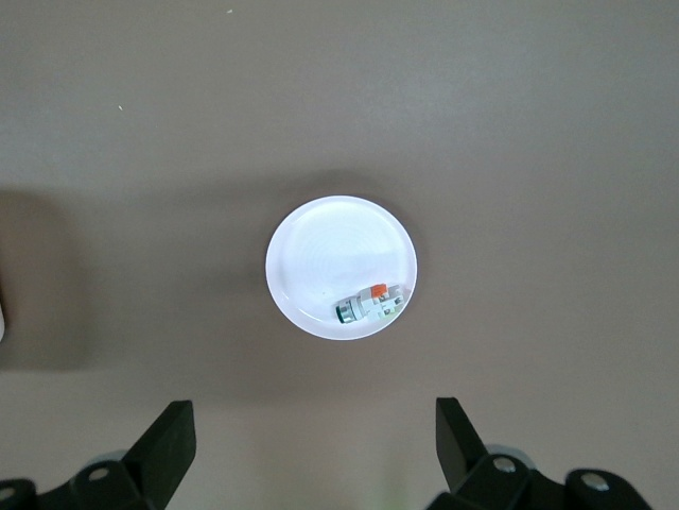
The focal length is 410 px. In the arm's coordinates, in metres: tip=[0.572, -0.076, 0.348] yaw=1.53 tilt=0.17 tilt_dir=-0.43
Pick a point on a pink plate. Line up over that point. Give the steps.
Pink plate: at (318, 239)
Where the gripper would land: (348, 229)
Error right in the picture ~ -0.036 m
Error up in the picture ~ -0.012 m
Picture right, in the arm's axes = (cos(yaw), sin(yaw)) = (cos(1.53), sin(1.53)) = (0.041, 0.999)
Picture up, in the arm's axes = (-sin(yaw), cos(yaw)) = (-0.999, 0.041)
Move = error right * picture right + error up * picture up = -0.036 * (0.041, 0.999) + (-0.012) * (-0.999, 0.041) = (0.011, -0.036) m
Goal = tip + move = (0.572, -0.076) + (0.011, -0.036) = (0.583, -0.112) m
Length of the move = sqrt(0.011**2 + (-0.036)**2) = 0.038 m
Lined up to begin with (within 0.02 m)? 0.038 >= 0.02, so no
